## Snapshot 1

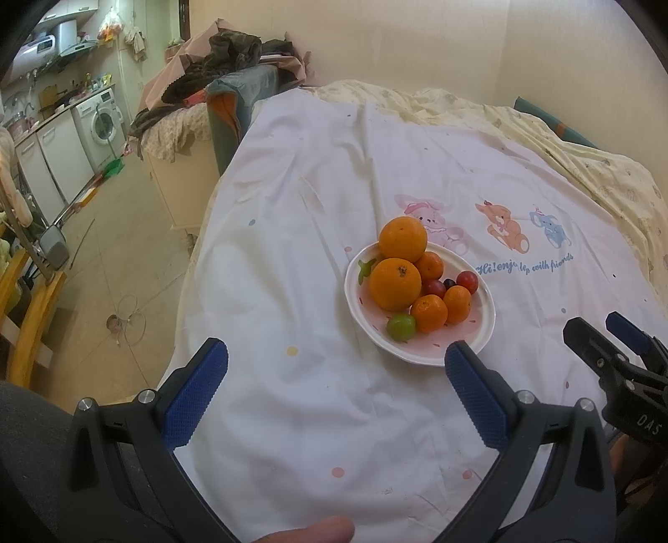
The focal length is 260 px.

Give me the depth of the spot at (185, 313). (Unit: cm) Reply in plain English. Approximately 27.6 cm.
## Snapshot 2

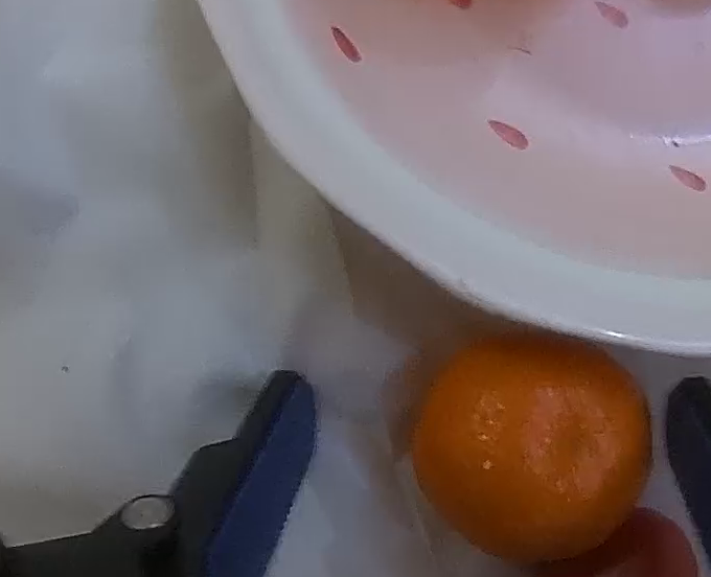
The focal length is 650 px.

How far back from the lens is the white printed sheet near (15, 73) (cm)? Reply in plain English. It's roughly 12.1 cm from the lens.
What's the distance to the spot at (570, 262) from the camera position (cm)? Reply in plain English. Roughly 10.5 cm from the viewpoint.
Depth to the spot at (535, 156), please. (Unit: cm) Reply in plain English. The camera is 12.4 cm from the spot at (535, 156).
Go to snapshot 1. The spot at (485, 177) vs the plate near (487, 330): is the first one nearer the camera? No
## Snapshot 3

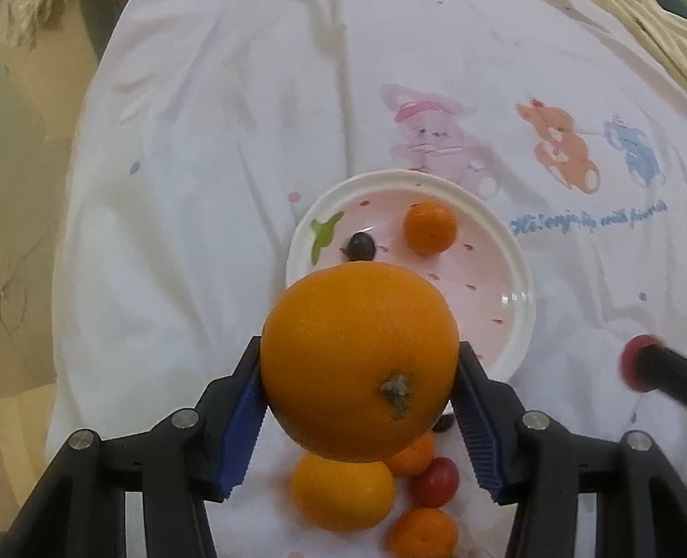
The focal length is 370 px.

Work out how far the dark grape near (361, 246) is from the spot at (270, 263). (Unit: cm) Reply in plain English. That's roughly 7.0 cm.
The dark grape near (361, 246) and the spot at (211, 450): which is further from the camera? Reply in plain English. The dark grape near (361, 246) is more distant.
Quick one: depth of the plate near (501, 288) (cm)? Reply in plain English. Roughly 29.7 cm.
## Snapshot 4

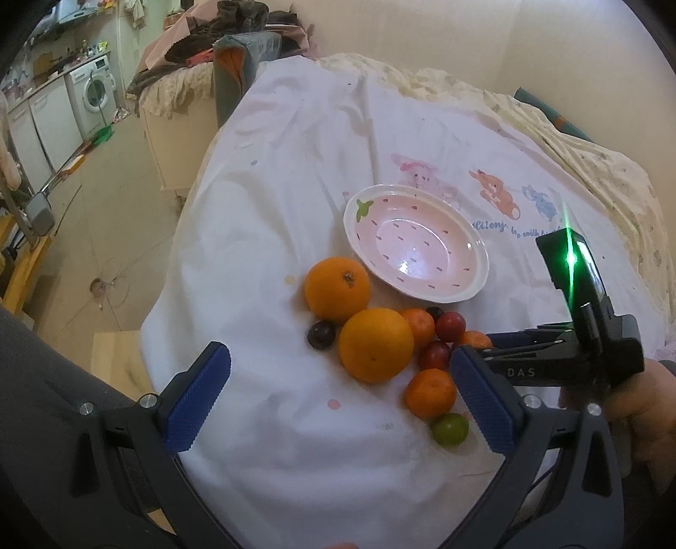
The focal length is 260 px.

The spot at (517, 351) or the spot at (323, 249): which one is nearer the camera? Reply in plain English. The spot at (517, 351) sits closer.
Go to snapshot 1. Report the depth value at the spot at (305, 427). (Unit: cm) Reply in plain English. Its depth is about 19.7 cm.
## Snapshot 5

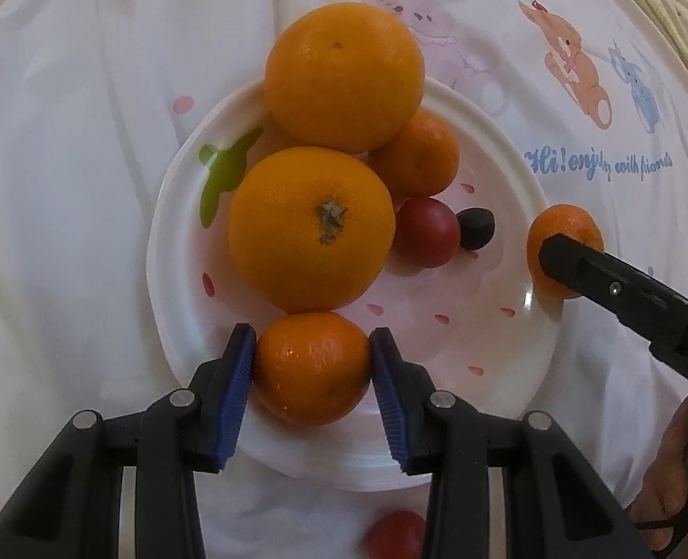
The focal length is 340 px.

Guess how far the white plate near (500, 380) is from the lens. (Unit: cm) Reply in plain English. It's about 15.1 cm away.
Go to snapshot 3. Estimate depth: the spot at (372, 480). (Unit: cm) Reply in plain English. Maybe 19.1 cm.
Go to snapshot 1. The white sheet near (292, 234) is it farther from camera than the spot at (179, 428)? Yes
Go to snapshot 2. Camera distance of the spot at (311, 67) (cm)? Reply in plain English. I'd estimate 11.2 cm.
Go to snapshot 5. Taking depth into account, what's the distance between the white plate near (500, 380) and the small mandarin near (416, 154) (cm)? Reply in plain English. It comes to 11.6 cm.
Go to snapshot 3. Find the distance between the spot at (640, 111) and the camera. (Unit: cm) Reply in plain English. About 43.6 cm.
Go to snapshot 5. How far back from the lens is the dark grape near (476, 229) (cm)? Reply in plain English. 15.7 cm.
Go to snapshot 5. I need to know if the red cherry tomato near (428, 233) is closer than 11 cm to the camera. No
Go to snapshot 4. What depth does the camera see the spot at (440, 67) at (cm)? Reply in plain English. That's 120.6 cm.
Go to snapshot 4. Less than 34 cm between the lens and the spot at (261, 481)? Yes
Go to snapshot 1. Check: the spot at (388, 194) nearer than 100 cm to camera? Yes
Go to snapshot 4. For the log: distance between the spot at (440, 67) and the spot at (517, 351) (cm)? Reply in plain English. I'd say 180.9 cm.
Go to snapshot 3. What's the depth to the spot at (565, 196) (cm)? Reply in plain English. Its depth is about 33.8 cm.
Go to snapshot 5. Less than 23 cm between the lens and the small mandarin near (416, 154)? Yes
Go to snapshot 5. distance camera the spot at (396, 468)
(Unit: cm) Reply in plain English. It's about 12.4 cm away.
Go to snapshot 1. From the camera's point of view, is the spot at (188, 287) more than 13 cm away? Yes
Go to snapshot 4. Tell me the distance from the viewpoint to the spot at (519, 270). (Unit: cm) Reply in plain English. About 32.5 cm.
